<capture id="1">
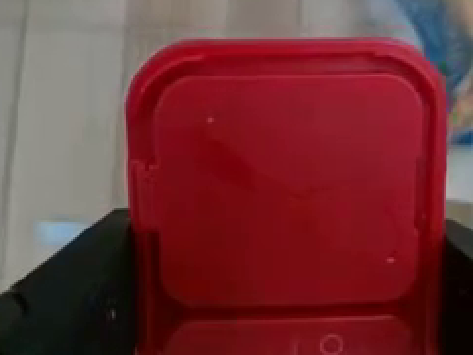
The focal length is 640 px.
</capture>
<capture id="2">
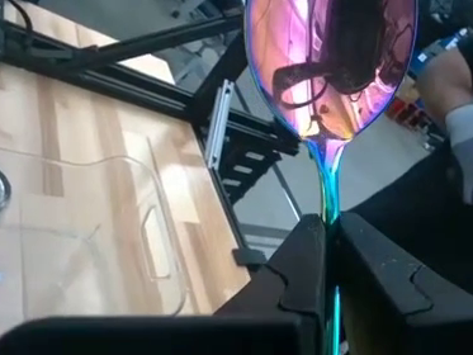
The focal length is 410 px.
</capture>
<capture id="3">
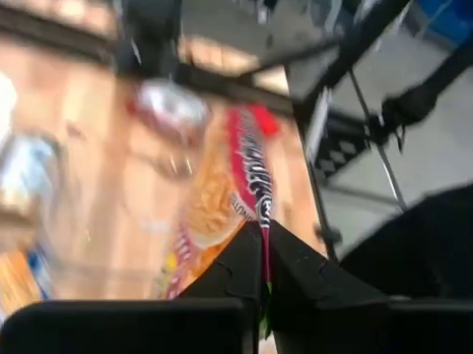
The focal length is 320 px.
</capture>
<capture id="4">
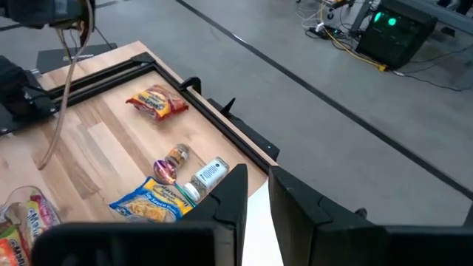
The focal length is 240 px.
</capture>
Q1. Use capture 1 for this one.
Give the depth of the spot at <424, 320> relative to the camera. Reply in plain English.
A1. By my estimate, the spot at <424, 320> is 3.8 in from the camera.

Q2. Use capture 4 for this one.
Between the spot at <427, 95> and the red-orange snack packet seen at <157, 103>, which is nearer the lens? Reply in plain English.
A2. Out of the red-orange snack packet seen at <157, 103> and the spot at <427, 95>, closest to the camera is the red-orange snack packet seen at <157, 103>.

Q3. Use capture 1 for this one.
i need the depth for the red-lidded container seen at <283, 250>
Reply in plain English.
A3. In camera coordinates, the red-lidded container seen at <283, 250> has a depth of 3.6 in.

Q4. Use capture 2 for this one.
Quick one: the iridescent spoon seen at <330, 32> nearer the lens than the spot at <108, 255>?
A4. Yes

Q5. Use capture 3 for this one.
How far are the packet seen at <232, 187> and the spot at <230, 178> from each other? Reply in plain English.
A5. The segment joining the packet seen at <232, 187> and the spot at <230, 178> has a length of 0.2 in.

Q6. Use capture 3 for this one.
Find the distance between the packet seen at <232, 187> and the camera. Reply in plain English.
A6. Measured from the camera, the packet seen at <232, 187> is 5.1 in away.

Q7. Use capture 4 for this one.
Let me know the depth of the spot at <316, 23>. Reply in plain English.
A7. The spot at <316, 23> sits 114.4 in from the camera.

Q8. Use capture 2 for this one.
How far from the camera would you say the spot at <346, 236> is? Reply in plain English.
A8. Measured from the camera, the spot at <346, 236> is 3.5 in away.

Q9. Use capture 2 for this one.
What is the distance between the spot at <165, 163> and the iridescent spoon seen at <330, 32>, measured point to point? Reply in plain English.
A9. The iridescent spoon seen at <330, 32> lies at a distance from the spot at <165, 163> of about 21.4 in.

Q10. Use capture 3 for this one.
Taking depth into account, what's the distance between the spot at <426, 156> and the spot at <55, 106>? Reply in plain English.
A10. The spot at <426, 156> and the spot at <55, 106> sit about 116.1 in from each other.

